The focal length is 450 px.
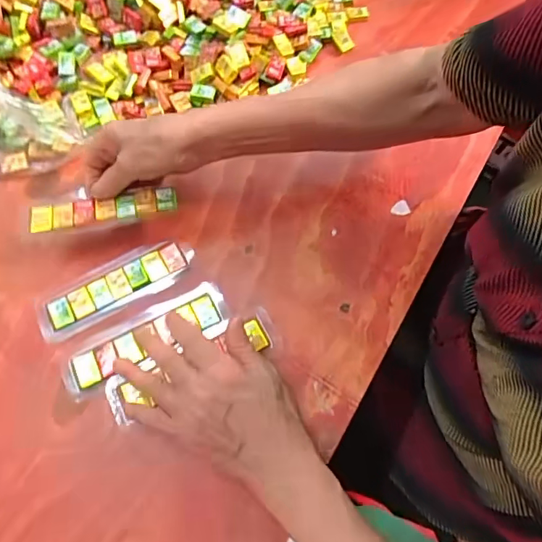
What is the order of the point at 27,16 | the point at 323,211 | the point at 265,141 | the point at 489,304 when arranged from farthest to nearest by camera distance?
the point at 27,16 → the point at 323,211 → the point at 265,141 → the point at 489,304

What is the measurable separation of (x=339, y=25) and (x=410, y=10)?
10.3cm

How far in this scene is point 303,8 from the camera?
52.8 centimetres

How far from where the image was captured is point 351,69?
36.3 cm

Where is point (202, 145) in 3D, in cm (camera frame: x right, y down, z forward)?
(-5.5, -10.0, 35.9)

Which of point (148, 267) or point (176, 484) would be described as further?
point (148, 267)

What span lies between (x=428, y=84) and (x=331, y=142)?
0.087 m

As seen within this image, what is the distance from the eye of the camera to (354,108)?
36.1 cm

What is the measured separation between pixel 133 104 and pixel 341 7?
27.9 centimetres

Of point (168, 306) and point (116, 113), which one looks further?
point (116, 113)

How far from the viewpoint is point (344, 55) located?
1.678 feet

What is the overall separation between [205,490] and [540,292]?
0.872 ft

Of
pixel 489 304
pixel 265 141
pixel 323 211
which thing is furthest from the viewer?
pixel 323 211

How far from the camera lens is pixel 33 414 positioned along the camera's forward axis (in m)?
0.356

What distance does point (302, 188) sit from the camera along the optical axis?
439mm

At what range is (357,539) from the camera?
285mm

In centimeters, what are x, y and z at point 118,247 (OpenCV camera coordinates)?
(-13.6, -2.1, 40.5)

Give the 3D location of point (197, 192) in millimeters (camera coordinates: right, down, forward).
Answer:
(-70, -75, 431)

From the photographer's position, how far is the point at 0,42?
482mm

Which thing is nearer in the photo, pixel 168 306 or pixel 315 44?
pixel 168 306

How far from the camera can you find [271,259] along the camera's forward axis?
16.24 inches

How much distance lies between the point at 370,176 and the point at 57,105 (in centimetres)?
33.5
